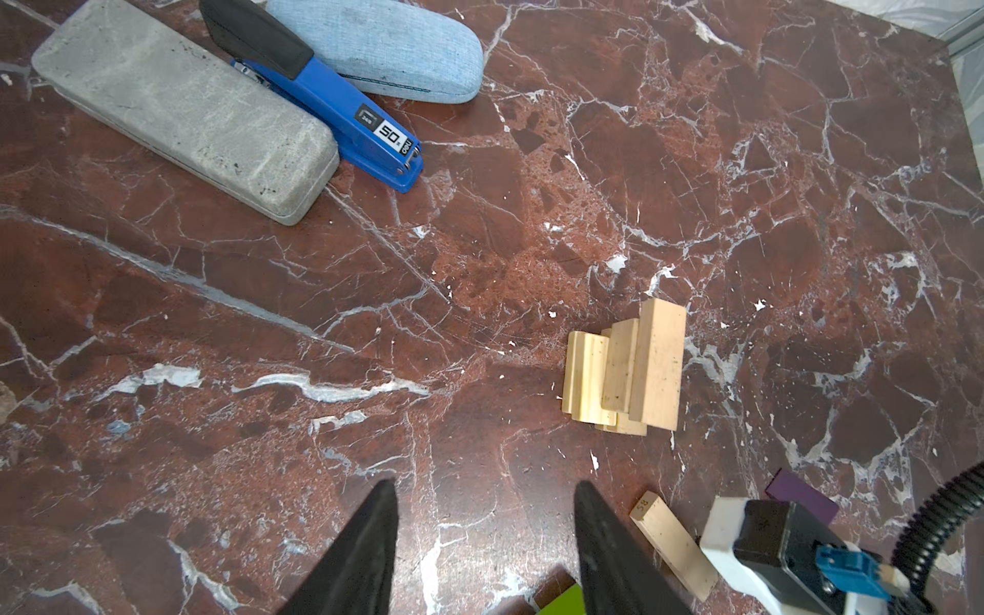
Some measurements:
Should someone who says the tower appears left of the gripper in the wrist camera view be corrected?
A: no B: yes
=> B
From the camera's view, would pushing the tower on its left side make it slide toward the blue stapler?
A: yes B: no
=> B
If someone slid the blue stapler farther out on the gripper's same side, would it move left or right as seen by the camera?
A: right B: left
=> B
